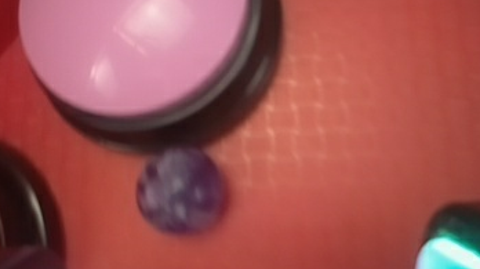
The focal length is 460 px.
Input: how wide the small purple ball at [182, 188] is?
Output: The span of the small purple ball at [182, 188] from edge to edge is 26 mm.
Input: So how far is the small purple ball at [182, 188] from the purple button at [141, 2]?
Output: The 3D distance between the small purple ball at [182, 188] and the purple button at [141, 2] comes to 54 mm.
